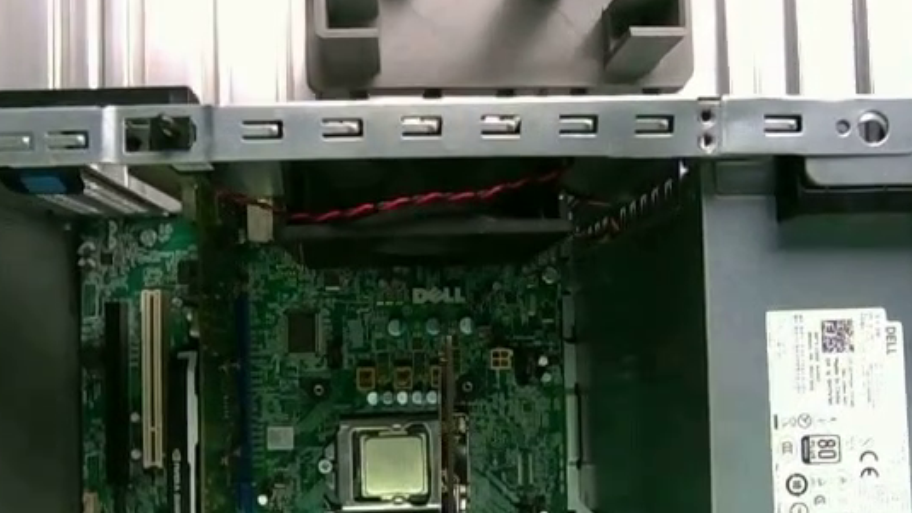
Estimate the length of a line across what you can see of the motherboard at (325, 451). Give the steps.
Physical span ~ 24.1 cm
Edges: (84, 460), (562, 444)
Span in pixels = sqrt((562 - 84)**2 + (460 - 444)**2) = 478 px
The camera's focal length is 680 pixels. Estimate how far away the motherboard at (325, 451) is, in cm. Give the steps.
Distance = focal length * physical span / span in pixels = 680 * 24.1 / 478 = 34.3 cm
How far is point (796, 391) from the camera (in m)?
0.203
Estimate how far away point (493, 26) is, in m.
0.358
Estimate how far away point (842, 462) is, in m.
0.203
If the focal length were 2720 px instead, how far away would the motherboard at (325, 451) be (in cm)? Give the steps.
Distance = focal length * physical span / span in pixels = 2720 * 24.1 / 478 = 137.1 cm
